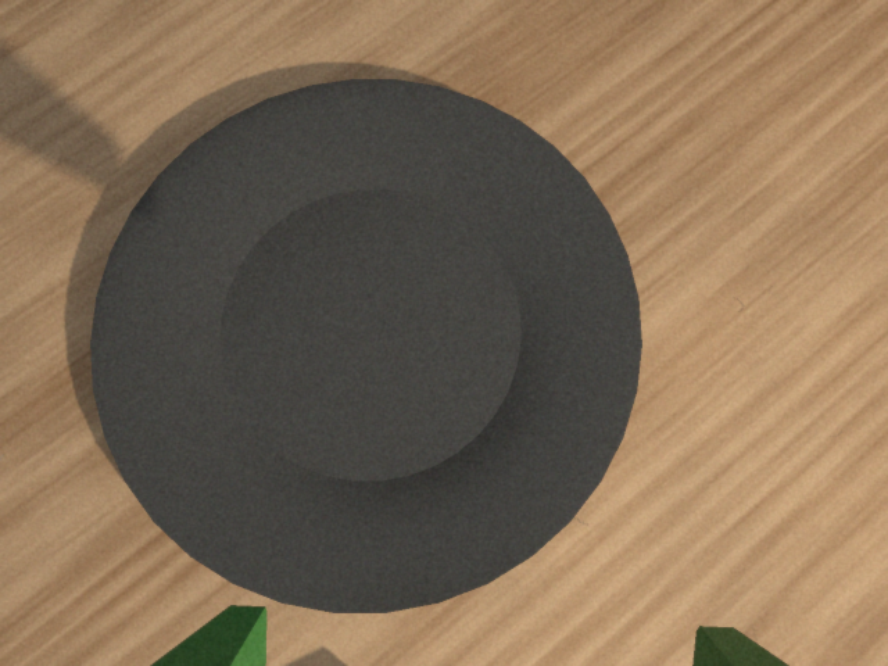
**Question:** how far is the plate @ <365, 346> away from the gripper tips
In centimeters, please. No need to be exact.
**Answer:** The gap from the gripper tips to the plate @ <365, 346> is around 16cm.

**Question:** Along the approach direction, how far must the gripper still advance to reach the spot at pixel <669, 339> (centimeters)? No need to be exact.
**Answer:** Ignoring sideways offset, the spot at pixel <669, 339> is ahead of the fingertips along the gripper's pointing direction by 16cm.

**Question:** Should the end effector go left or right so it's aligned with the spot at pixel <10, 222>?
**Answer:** With the gripper as reference, the spot at pixel <10, 222> sits to the left.

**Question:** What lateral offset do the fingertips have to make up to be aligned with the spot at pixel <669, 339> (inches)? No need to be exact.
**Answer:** Relative to the jaws, the side-to-side position of the spot at pixel <669, 339> is 3in to the right.

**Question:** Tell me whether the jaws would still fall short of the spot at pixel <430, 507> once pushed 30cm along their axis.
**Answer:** nope

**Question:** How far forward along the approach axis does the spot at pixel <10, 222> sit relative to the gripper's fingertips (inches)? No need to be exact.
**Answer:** Ignoring sideways offset, the spot at pixel <10, 222> is ahead of the fingertips along the gripper's pointing direction by 7in.

